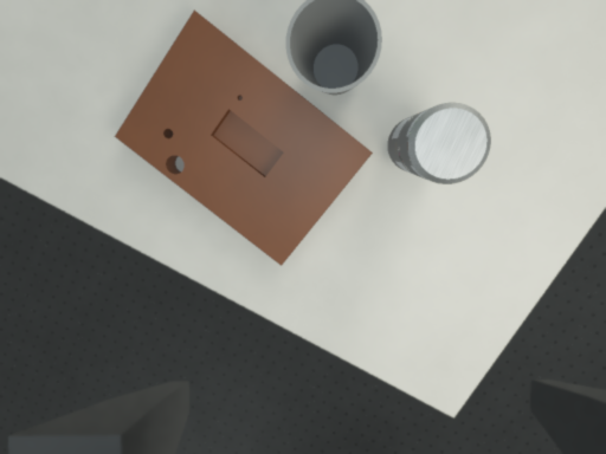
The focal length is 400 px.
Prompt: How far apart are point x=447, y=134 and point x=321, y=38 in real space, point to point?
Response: about 16.1 centimetres

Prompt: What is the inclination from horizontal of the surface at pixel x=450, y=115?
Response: about 1 deg

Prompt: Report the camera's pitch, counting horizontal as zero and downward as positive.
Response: about 77 deg

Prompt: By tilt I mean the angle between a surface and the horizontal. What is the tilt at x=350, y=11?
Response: about 84 deg

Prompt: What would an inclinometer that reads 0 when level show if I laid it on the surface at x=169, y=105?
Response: about 0 deg

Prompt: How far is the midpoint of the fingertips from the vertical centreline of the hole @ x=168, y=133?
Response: about 19.3 centimetres

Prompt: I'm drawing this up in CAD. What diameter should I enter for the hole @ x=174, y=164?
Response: about 1.8 centimetres

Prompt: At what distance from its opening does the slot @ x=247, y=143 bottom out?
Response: about 1.0 centimetres

